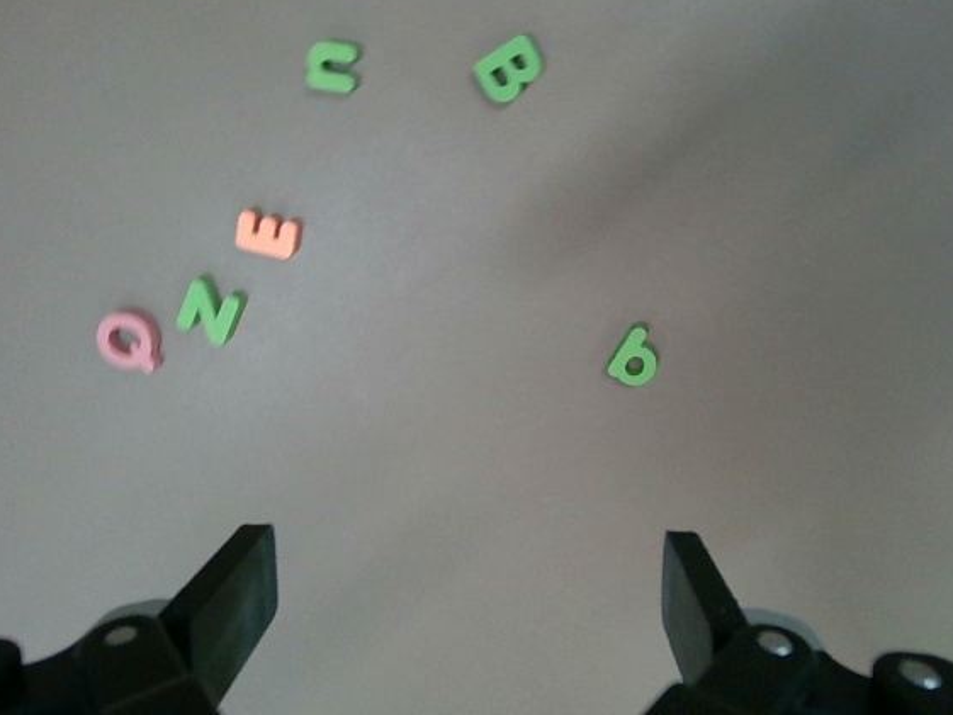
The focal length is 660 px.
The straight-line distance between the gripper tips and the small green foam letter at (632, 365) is 23.1 cm.
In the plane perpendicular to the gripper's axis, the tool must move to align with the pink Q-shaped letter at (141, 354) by 20.5 cm to the left and 2.0 cm up.
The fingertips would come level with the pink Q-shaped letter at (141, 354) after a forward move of 21.9 cm.
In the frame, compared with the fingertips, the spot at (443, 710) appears lower.
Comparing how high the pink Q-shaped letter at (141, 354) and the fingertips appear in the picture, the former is higher.
